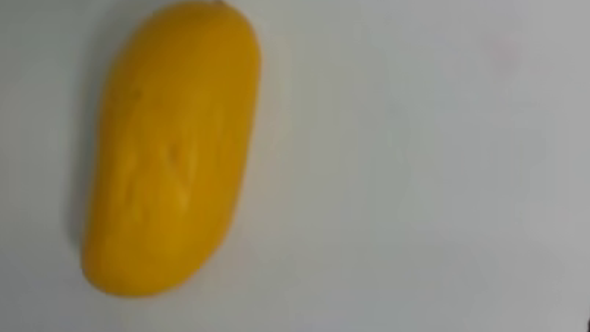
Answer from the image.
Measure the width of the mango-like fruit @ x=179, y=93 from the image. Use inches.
2.0 inches
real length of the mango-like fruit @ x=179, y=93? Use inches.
3.9 inches
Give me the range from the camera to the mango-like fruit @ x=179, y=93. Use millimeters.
283 millimeters
